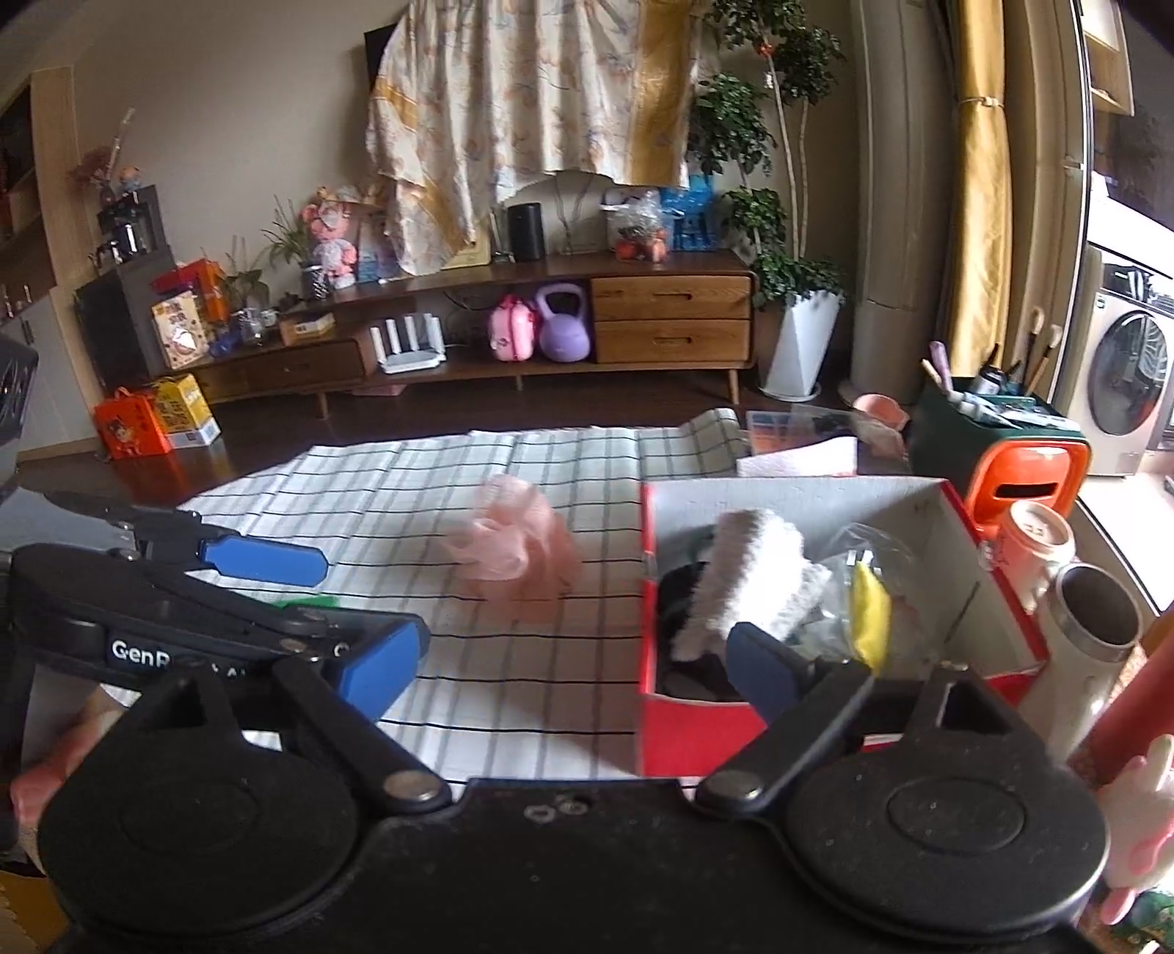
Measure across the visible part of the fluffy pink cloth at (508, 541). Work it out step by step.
Actual size ~ 10.2 cm
Edges: (475, 511), (564, 591)
Apparent size = sqrt((564 - 475)**2 + (591 - 511)**2) = 120 px
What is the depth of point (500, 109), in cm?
141.3
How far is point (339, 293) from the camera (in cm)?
180.8
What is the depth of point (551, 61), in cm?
131.1
